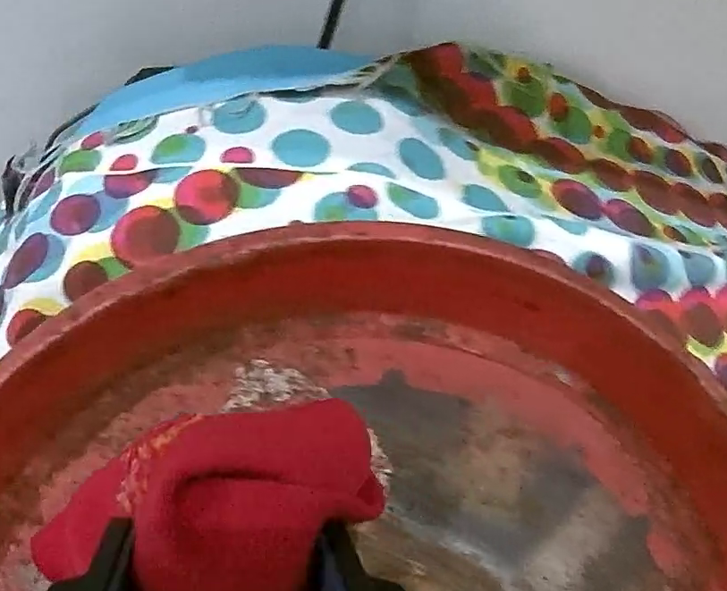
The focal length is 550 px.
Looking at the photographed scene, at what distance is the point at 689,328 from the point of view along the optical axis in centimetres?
22.9

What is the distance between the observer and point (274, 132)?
0.229 metres

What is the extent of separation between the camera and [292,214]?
0.676 feet

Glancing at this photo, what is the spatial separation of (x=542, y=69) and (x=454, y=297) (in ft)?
0.563

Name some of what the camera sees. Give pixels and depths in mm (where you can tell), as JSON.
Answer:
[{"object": "round red worn tray", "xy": [708, 411]}, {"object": "bunched red knitted cloth", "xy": [225, 554], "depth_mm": 95}]

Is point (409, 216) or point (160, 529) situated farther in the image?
point (409, 216)

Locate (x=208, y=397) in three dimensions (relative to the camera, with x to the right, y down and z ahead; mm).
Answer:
(-53, 35, 182)

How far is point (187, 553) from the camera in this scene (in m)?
0.092

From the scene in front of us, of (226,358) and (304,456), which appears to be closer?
(304,456)

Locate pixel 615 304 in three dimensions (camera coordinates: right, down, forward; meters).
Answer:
(0.090, 0.000, 0.181)

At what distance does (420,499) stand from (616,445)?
82 mm

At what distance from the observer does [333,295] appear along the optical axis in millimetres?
197

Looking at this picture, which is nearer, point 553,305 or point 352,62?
point 553,305

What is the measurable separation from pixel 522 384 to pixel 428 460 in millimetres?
49

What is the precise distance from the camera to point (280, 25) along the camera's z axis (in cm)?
29.1

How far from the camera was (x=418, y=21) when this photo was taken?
11.37 inches

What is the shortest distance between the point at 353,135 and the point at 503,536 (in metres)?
0.169

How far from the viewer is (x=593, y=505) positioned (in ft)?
0.578
